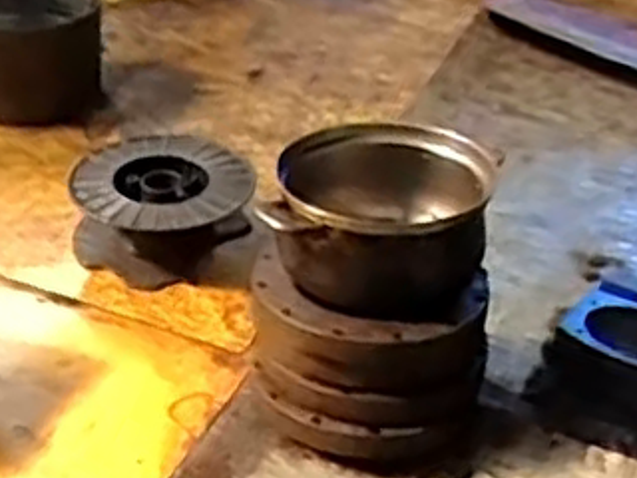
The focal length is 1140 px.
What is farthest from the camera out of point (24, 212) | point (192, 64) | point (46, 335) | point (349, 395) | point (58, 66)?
point (192, 64)

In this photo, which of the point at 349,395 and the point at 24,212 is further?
the point at 24,212

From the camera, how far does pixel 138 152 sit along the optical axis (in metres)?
1.584

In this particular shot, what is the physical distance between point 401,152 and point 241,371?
1.043 feet

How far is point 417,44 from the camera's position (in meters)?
2.117

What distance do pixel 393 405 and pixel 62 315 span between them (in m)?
0.467

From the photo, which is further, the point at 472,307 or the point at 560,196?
the point at 560,196

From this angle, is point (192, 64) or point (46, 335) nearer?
point (46, 335)

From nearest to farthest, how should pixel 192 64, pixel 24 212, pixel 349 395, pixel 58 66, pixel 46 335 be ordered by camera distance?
pixel 349 395 < pixel 46 335 < pixel 24 212 < pixel 58 66 < pixel 192 64

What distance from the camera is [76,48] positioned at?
1.827m

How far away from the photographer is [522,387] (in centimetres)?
141.9

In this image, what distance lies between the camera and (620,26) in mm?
2199

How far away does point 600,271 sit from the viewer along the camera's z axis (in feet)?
5.337

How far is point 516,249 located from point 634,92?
0.496 metres

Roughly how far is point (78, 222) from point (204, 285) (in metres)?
0.195

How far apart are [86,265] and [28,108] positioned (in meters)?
0.421

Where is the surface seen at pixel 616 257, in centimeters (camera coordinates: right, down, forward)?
(40.0, 2.8, 163.3)

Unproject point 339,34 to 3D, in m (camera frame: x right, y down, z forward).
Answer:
(0.033, -0.366, 2.112)

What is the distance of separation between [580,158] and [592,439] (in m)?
0.630

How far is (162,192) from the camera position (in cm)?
153.7

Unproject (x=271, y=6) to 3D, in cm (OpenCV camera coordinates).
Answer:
(-9.0, -42.6, 214.5)

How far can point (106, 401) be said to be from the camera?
1.320 m

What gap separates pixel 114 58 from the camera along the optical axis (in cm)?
202.6
